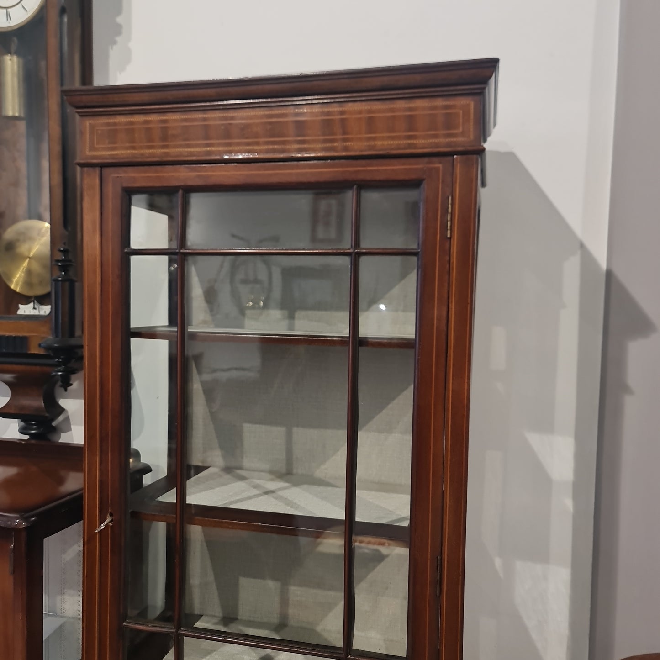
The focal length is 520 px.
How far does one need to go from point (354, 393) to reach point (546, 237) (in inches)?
18.0

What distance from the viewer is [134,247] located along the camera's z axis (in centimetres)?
70

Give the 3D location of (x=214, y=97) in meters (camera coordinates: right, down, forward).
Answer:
(-0.14, -0.29, 0.64)

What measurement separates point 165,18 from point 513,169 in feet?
2.34

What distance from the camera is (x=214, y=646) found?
27.8 inches

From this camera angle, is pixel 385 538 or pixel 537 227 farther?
pixel 537 227

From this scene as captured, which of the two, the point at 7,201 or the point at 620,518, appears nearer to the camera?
the point at 620,518

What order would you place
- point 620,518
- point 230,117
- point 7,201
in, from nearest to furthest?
point 230,117
point 620,518
point 7,201

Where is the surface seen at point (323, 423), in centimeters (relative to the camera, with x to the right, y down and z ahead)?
(-1, 12, 68)

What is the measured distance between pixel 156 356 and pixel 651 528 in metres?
0.71

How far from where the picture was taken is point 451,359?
0.61m

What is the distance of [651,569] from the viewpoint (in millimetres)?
707

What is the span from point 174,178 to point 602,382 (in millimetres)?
727

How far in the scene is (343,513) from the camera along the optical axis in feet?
2.20

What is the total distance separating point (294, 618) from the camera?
0.69 metres

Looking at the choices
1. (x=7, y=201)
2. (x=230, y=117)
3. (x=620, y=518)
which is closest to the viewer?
(x=230, y=117)

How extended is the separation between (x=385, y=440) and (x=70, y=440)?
0.74 metres

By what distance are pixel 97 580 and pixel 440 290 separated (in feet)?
1.94

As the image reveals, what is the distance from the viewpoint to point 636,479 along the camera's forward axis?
0.75 metres

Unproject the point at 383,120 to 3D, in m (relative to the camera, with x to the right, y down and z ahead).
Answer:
(0.06, -0.24, 0.61)

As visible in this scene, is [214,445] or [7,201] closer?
[214,445]

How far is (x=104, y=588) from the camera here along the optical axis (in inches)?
27.7

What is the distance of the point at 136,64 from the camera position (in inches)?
40.1
